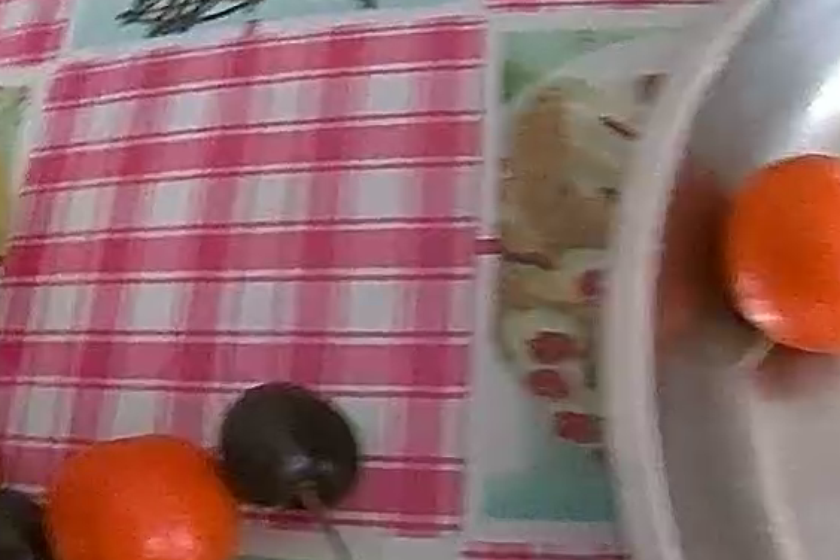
Input: For a two-finger grasp, how wide is the dark fruit near (286, 450)?
Output: 3 centimetres.
Input: What depth would a depth sensor at the camera report for the tangerine near (816, 242)?
Options: 15 centimetres | 21 centimetres
Output: 15 centimetres
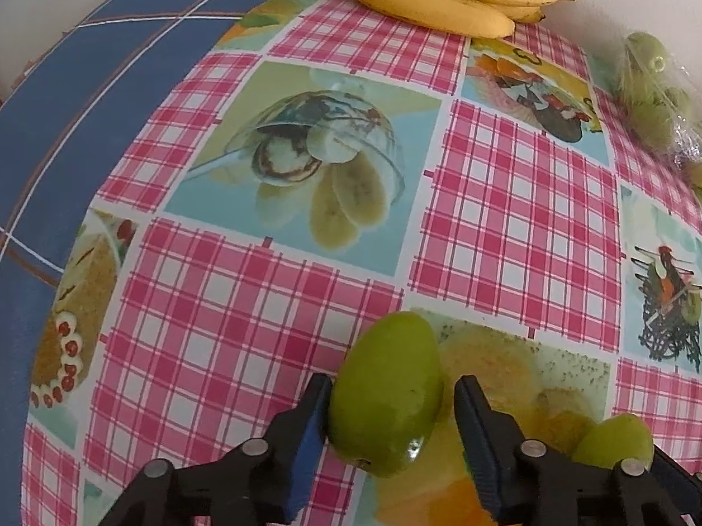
Input: For a two-finger grasp, how wide is the green oval fruit near (389, 386)?
Options: 2 centimetres | 3 centimetres
Output: 3 centimetres
Input: What depth would a depth sensor at the camera report for the green oval fruit near (389, 386)?
Options: 10 centimetres | 6 centimetres | 3 centimetres
Output: 10 centimetres
